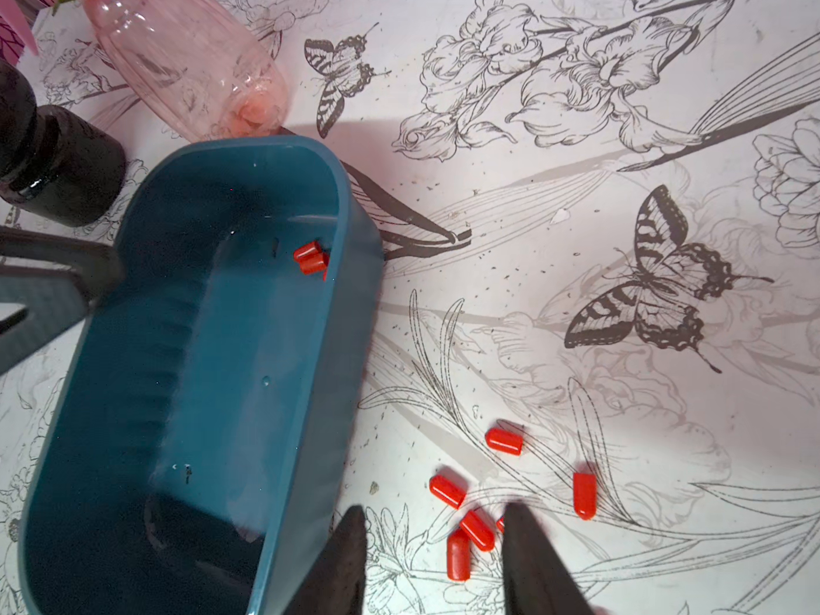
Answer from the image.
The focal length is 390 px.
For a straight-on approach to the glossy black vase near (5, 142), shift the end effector 0.32 m left and 0.06 m up.
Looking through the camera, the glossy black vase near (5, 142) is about 0.29 m away.
